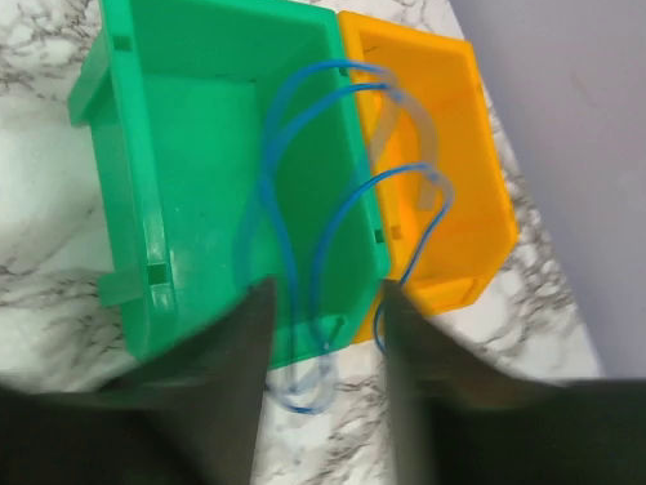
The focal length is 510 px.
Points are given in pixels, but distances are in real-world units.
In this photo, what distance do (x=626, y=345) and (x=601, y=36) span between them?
12.19 inches

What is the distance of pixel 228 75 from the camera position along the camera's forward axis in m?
0.298

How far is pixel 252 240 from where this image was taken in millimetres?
299

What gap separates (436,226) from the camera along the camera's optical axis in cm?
36.7

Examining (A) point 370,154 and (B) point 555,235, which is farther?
(B) point 555,235

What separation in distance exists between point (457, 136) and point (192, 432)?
0.312 metres

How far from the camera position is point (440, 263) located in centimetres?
37.0

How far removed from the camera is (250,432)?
107 mm

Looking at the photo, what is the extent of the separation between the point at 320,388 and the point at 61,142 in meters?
0.196

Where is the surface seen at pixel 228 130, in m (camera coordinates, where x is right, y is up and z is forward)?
(-0.056, 0.067, 0.303)

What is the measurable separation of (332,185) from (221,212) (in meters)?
0.068

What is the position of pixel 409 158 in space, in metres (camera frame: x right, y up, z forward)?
(0.066, 0.064, 0.379)

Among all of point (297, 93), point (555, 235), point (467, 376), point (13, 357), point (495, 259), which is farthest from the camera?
point (555, 235)

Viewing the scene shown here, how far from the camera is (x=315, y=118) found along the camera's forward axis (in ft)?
0.901

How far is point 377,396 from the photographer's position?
336 millimetres

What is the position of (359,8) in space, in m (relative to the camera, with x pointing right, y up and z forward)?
(0.029, 0.186, 0.395)

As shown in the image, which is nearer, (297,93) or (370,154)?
(370,154)

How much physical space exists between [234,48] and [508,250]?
0.701 feet

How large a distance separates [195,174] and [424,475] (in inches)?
9.61

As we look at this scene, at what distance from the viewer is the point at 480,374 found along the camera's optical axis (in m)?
0.078

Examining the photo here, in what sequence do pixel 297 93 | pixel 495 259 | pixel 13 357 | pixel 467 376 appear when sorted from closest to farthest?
pixel 467 376, pixel 13 357, pixel 297 93, pixel 495 259

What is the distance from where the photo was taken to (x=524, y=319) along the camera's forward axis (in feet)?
1.470
